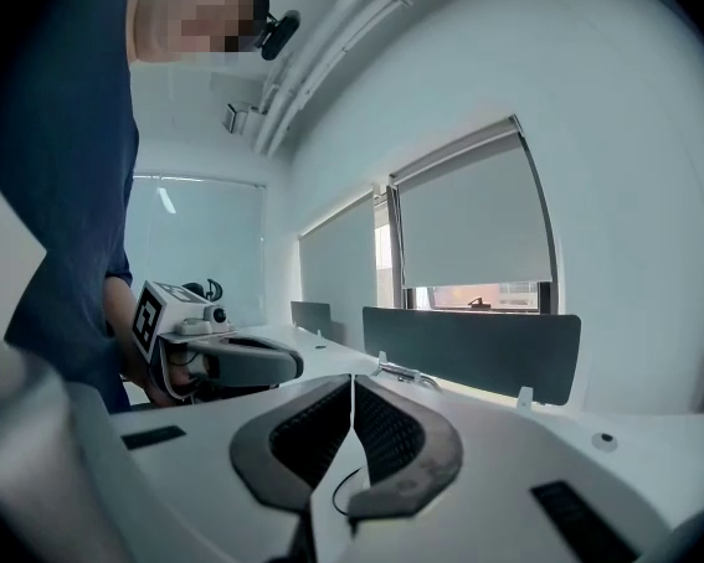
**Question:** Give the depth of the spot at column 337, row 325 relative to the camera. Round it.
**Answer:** The depth of the spot at column 337, row 325 is 1.4 metres.

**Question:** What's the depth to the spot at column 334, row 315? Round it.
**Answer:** The distance between the lens and the spot at column 334, row 315 is 1.5 metres.

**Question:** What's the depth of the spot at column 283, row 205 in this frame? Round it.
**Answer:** From the lens, the spot at column 283, row 205 is about 2.0 metres away.

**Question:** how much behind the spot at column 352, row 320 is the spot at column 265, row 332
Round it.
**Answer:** Subtracting the depth of the spot at column 352, row 320 from that of the spot at column 265, row 332 gives 0.2 metres.

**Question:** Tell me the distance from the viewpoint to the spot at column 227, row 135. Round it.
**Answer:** The depth of the spot at column 227, row 135 is 1.6 metres.

